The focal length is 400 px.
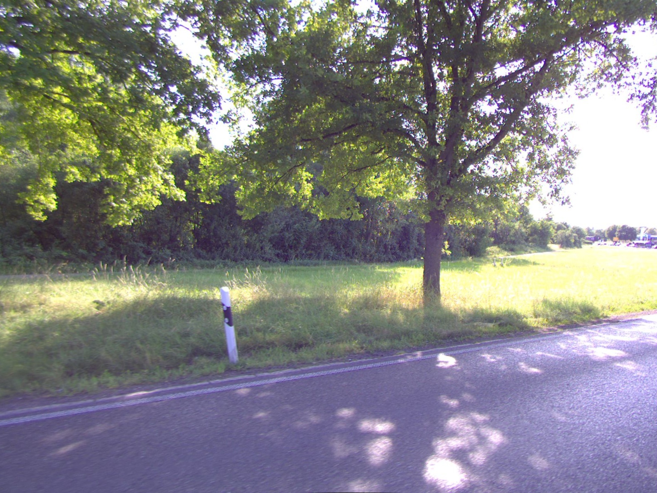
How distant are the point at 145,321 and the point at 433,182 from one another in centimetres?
776

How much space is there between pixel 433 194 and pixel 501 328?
15.4 ft

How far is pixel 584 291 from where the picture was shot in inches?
481

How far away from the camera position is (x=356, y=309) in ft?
30.4

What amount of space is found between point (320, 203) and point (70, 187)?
14.9m

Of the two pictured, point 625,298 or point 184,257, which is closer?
point 625,298

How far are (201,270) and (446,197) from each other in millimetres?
14584

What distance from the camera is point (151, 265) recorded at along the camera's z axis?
24169 mm

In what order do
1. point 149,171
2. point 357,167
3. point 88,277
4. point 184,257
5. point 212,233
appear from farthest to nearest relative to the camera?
point 212,233 > point 184,257 > point 88,277 > point 357,167 > point 149,171

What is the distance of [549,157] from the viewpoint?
526 inches

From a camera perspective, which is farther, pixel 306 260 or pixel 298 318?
pixel 306 260

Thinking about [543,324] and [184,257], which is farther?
[184,257]

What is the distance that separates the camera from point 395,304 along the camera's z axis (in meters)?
10.0

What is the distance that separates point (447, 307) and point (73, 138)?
15557 millimetres

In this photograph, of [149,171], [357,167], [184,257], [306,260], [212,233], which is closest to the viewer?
[149,171]

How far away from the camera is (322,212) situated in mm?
16934

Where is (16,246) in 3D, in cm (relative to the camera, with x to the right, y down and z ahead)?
(-1598, 1, 2196)

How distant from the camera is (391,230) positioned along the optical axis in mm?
43404

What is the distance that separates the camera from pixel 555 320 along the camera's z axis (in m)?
8.87

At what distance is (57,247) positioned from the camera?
22.3m

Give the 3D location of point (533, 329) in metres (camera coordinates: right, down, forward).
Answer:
(4.04, 1.57, 7.69)

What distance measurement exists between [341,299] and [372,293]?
0.97m

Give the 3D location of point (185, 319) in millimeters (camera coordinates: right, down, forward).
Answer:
(-2534, 1250, 7407)
